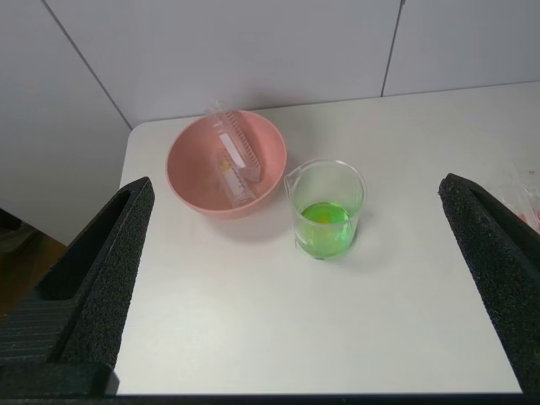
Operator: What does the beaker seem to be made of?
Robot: It seems to be made of clear glass or plastic.
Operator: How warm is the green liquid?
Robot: The photo can't show the liquid's temperature, so I can't tell.
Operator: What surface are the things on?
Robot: A white tabletop
Operator: How far is the surface at (512, 132) away from the surface at (273, 304)?
Robot: 40.9 centimetres
Operator: Estimate the true distance between the surface at (318, 124) and the pink bowl at (183, 185).
Robot: 22.5 centimetres
